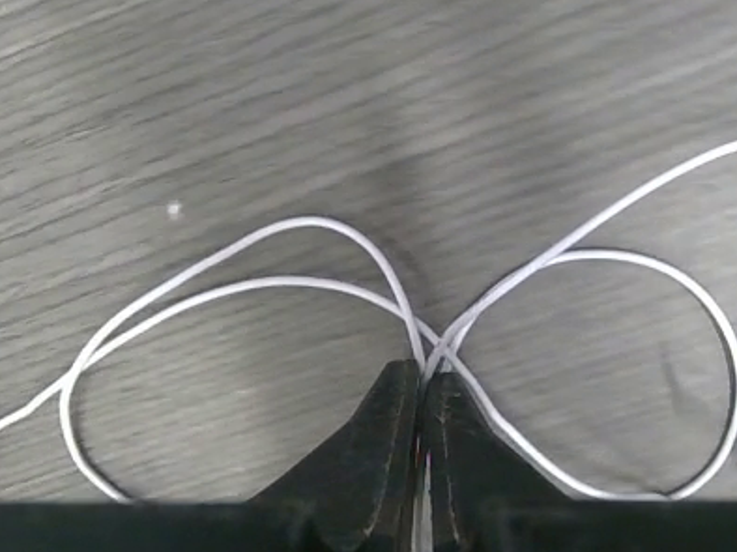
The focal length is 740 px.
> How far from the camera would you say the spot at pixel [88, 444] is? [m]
The spot at pixel [88, 444] sits about 0.171 m away.
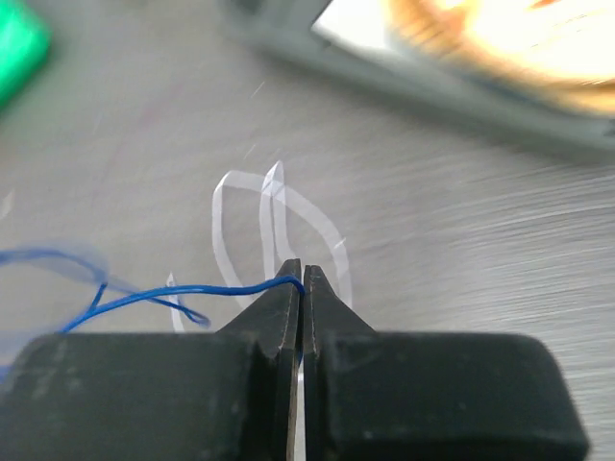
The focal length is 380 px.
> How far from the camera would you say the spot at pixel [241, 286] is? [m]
The spot at pixel [241, 286] sits about 0.282 m away.
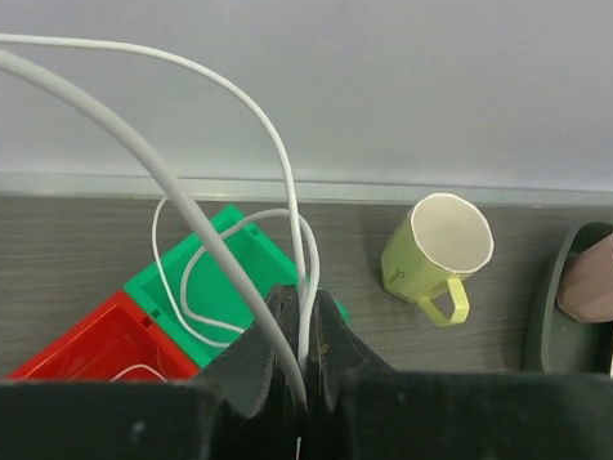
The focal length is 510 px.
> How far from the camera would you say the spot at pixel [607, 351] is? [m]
The spot at pixel [607, 351] sits about 0.547 m away.
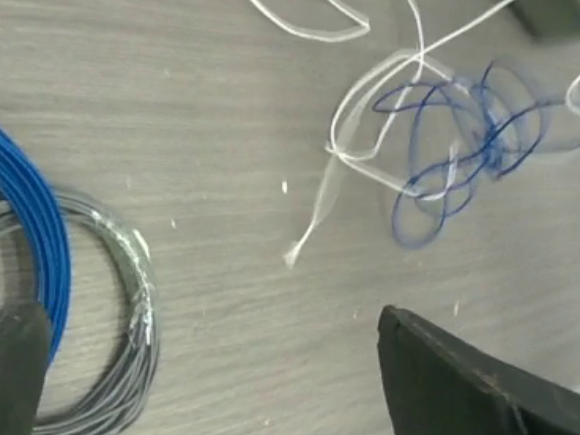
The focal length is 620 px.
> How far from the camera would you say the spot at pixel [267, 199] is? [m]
The spot at pixel [267, 199] sits about 0.356 m away.
